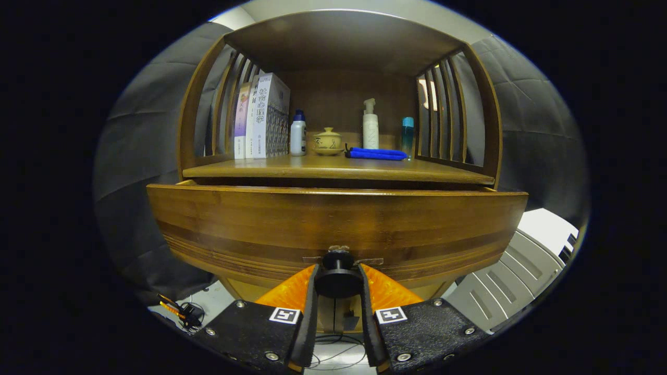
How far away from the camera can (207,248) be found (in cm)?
15.8

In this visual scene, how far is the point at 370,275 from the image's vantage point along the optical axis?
11.8 cm

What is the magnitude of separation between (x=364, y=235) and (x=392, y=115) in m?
0.510

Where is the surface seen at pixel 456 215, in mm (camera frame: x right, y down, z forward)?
(123, 25, 147)

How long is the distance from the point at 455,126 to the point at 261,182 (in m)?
0.424

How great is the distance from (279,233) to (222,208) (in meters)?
0.068

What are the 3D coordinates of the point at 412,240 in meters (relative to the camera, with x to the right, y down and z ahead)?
(0.073, 0.053, 0.153)

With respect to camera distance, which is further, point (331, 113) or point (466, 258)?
point (331, 113)

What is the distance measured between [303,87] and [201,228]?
55.3cm

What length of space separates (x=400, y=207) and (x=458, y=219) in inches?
2.98

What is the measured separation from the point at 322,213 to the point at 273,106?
36.0cm

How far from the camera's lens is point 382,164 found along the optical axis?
27.2cm

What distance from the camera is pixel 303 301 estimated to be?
0.082 meters

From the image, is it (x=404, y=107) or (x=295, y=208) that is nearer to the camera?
(x=295, y=208)

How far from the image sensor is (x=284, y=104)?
0.410 metres

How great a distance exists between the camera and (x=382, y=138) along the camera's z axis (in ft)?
1.703

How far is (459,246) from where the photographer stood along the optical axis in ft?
0.517

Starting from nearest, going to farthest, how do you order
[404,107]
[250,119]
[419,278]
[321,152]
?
[419,278], [250,119], [321,152], [404,107]

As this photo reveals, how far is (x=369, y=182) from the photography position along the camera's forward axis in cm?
21.3

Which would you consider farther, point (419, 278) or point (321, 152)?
point (321, 152)

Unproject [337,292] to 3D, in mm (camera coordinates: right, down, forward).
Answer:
(-1, 90, 114)

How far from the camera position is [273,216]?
14.4 cm

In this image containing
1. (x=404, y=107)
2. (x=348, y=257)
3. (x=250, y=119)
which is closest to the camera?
(x=348, y=257)
